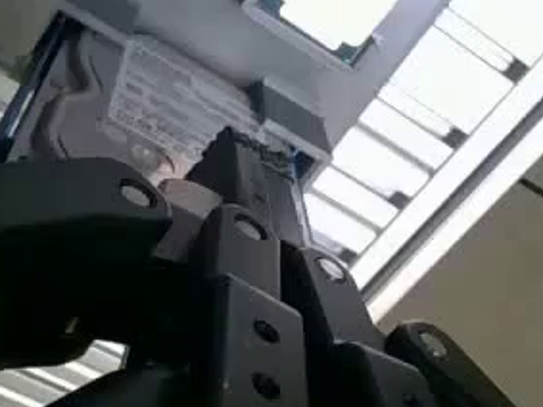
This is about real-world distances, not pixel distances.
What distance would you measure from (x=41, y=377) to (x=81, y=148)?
0.850ft

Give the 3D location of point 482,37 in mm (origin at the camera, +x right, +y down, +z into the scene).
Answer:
(91, -72, 336)

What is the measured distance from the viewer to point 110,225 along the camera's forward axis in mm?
97

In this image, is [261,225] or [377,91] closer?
[261,225]

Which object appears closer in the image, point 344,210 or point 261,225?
point 261,225

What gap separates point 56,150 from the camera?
0.637 feet

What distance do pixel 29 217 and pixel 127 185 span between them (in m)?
0.02

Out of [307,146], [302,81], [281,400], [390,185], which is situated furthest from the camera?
[390,185]

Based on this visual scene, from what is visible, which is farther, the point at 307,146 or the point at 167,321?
the point at 307,146

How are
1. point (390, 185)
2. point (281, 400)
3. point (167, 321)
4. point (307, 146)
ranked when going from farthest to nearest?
point (390, 185)
point (307, 146)
point (167, 321)
point (281, 400)

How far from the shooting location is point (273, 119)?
0.30 metres

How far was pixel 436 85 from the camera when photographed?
34.4 cm

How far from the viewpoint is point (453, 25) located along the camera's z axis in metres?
0.33

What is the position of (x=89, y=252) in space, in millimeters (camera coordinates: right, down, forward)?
(-24, 6, 97)

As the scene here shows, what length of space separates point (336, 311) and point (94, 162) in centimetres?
4.1

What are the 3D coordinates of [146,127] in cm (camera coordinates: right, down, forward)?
(-4.0, -2.4, 23.8)

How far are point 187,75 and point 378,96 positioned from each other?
0.09 m

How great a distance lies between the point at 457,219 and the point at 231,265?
11.62 inches

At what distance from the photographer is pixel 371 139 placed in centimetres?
35.7

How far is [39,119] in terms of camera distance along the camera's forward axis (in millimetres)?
208

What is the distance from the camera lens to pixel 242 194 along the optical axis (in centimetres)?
13.5

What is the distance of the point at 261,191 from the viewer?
0.462 feet

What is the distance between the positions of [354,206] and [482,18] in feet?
0.34
